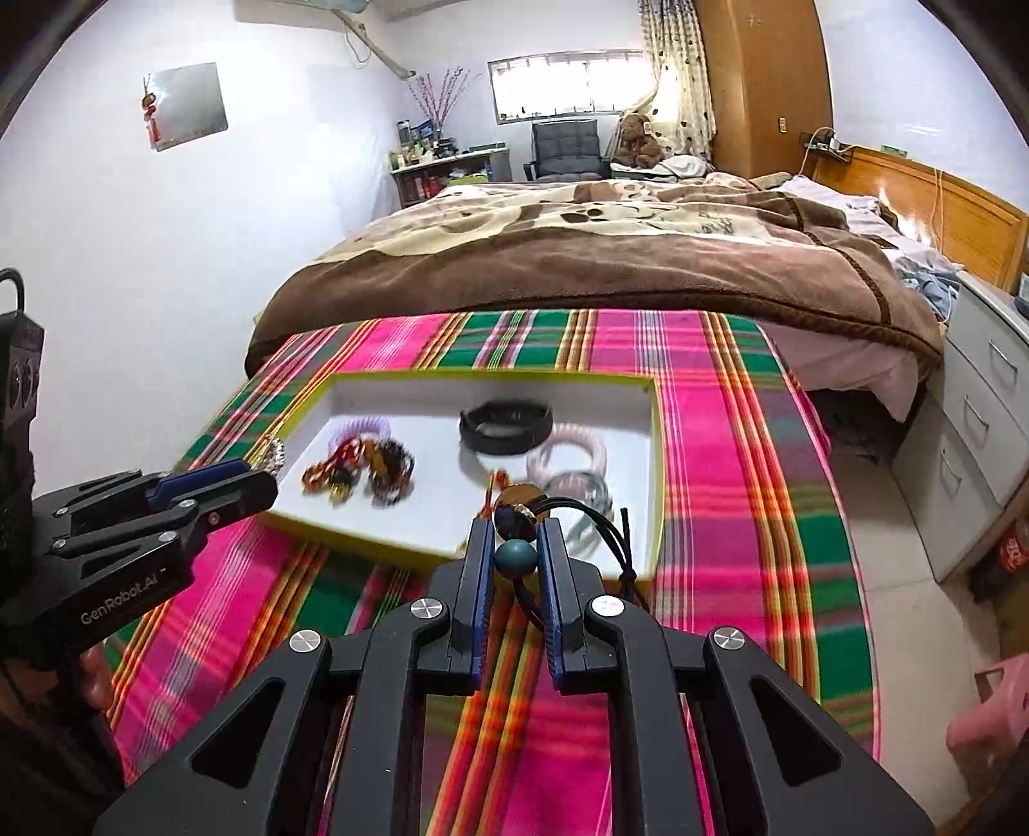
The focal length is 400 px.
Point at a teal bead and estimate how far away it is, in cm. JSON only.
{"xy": [516, 558], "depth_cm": 10.9}
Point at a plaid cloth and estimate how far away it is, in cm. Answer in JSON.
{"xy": [755, 552], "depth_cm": 18.2}
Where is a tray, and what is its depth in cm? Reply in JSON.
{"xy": [423, 532], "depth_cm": 22.9}
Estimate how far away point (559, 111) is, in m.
2.148
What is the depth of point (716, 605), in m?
0.167
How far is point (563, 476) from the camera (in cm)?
23.2
